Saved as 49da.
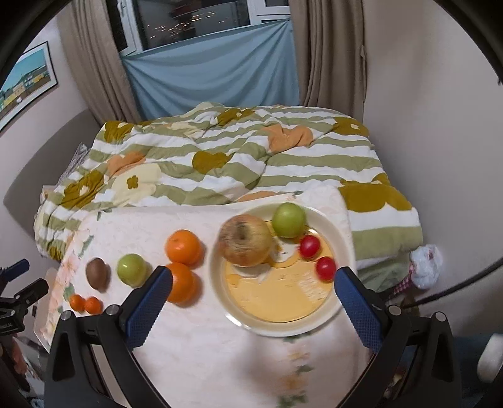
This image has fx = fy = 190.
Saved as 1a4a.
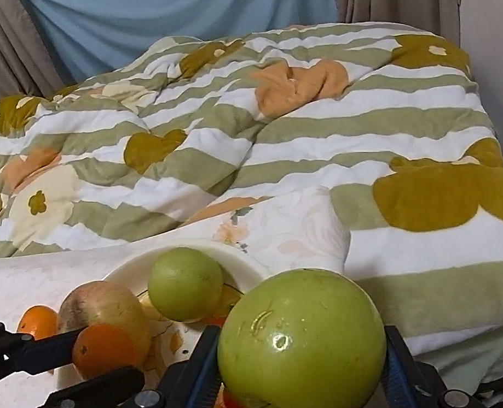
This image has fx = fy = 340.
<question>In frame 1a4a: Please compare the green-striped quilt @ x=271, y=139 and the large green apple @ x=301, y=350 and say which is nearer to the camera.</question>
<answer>The large green apple.</answer>
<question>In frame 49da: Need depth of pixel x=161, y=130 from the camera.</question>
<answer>~0.871 m.</answer>
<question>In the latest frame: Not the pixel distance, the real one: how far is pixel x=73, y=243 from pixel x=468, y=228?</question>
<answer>~0.679 m.</answer>
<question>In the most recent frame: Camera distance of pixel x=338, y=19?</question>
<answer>~1.165 m.</answer>
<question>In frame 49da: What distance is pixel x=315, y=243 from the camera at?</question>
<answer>~0.257 m.</answer>
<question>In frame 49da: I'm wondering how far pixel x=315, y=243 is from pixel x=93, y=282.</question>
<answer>~0.393 m.</answer>
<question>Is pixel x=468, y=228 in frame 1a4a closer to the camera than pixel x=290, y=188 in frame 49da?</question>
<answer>Yes.</answer>
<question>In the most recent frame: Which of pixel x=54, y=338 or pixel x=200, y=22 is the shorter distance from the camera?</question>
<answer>Pixel x=54, y=338.</answer>
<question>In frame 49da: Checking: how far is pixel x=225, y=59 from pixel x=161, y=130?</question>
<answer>~0.727 m.</answer>
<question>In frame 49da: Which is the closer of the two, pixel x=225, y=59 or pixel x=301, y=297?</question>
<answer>Pixel x=301, y=297.</answer>
